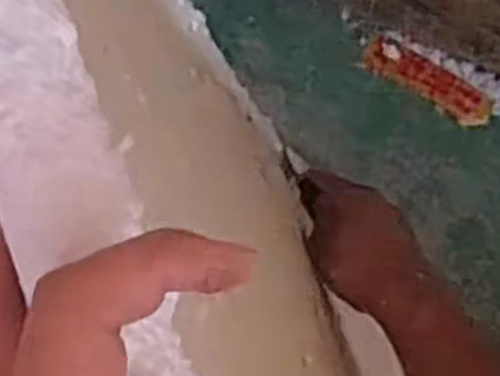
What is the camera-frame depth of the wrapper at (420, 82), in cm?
80.5
